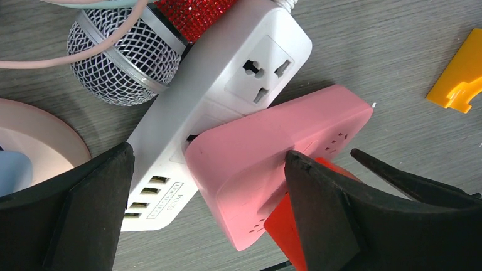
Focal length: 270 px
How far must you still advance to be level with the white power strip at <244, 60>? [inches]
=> approximately 0.9 inches
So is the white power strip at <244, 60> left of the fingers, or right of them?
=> right
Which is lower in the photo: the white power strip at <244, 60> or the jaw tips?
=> the jaw tips
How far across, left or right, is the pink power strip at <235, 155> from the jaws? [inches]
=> right by 0.5 inches
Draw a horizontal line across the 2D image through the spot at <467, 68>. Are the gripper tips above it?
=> no
